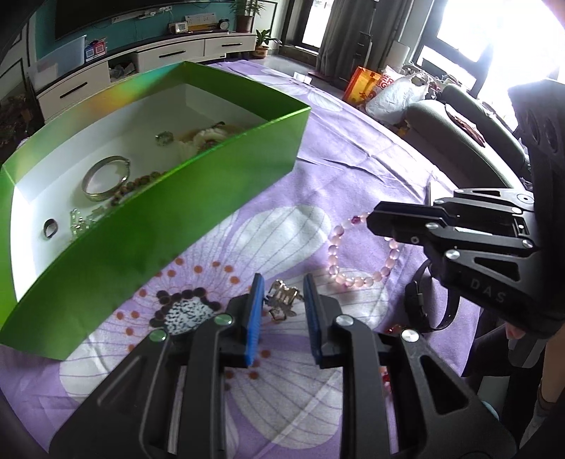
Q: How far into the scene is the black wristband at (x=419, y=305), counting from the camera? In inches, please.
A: 5.4
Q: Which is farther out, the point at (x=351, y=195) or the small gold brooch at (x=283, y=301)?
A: point at (x=351, y=195)
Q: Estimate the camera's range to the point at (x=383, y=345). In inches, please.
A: 2.7
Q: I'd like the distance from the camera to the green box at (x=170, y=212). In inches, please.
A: 4.2
